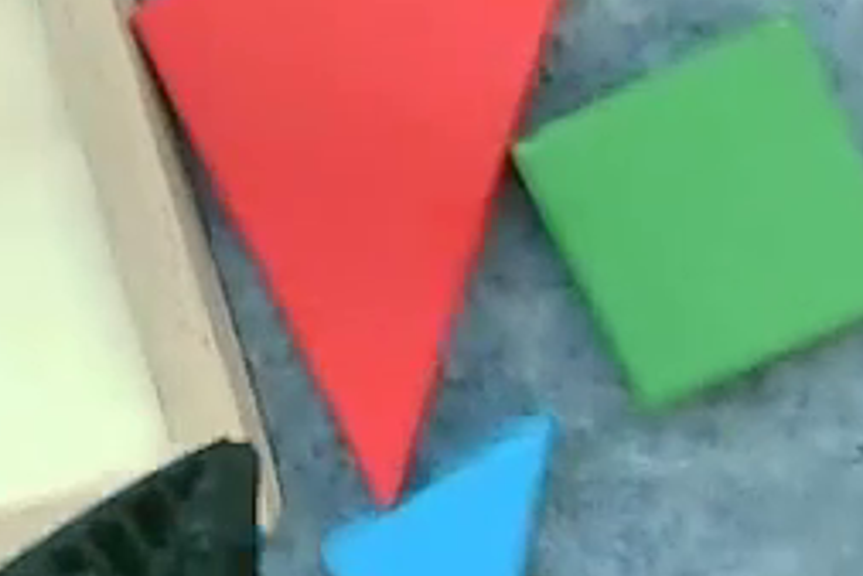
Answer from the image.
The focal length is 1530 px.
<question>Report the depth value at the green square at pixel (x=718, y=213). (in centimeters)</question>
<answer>about 17.6 centimeters</answer>
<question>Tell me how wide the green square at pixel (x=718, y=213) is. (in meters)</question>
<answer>about 0.035 meters</answer>
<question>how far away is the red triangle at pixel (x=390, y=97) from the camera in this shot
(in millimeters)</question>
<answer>about 182 millimeters</answer>
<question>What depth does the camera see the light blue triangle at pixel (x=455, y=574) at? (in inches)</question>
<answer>about 7.4 inches</answer>
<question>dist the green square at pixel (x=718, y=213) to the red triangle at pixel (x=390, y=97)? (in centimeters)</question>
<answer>about 4.0 centimeters</answer>
